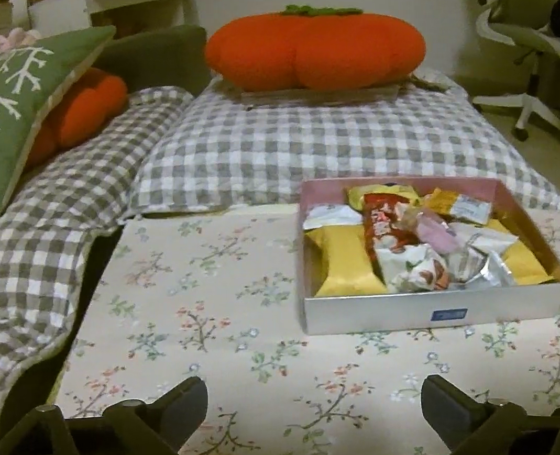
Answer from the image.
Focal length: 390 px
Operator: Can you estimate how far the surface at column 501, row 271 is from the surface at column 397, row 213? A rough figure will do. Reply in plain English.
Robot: Straight-line distance, the surface at column 397, row 213 to the surface at column 501, row 271: 4 inches.
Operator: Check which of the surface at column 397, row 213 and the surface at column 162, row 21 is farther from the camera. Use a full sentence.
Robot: Between the surface at column 397, row 213 and the surface at column 162, row 21, the greater distance from the camera belongs to the surface at column 162, row 21.
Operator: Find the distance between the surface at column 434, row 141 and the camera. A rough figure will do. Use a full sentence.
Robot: The distance from the camera to the surface at column 434, row 141 is 19 inches.
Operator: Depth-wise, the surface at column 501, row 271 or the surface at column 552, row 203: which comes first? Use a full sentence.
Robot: The nearer to the camera, of the surface at column 501, row 271 and the surface at column 552, row 203, is the surface at column 501, row 271.
